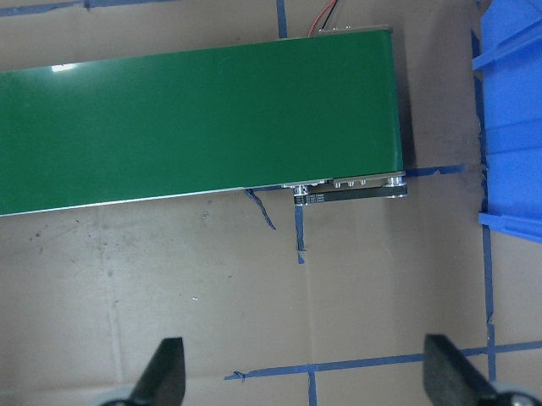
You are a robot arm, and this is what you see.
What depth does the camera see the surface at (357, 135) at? 42.2 centimetres
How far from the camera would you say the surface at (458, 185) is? 49.8 centimetres
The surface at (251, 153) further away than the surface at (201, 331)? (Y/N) N
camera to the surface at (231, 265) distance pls 50.1 centimetres
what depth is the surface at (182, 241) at 49.8 centimetres
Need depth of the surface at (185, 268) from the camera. 50.1 centimetres
